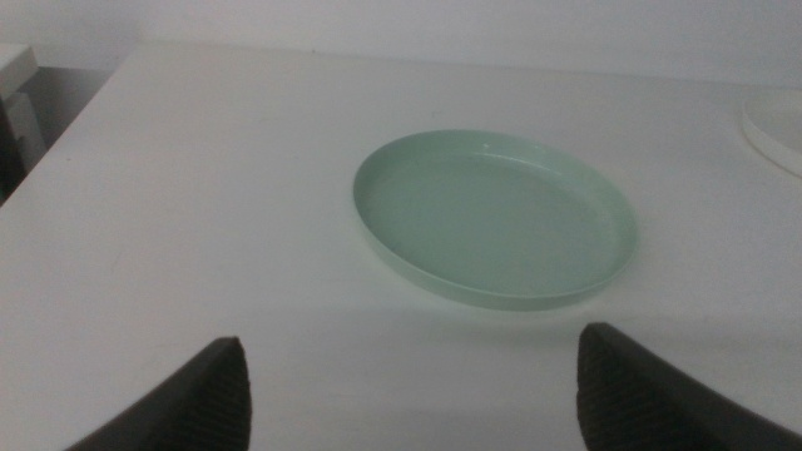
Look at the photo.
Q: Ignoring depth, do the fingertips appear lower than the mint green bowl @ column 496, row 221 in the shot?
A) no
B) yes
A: B
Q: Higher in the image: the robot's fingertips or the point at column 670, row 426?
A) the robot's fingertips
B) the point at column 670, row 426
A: A
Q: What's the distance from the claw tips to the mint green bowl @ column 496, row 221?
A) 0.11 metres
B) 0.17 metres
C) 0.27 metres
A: C
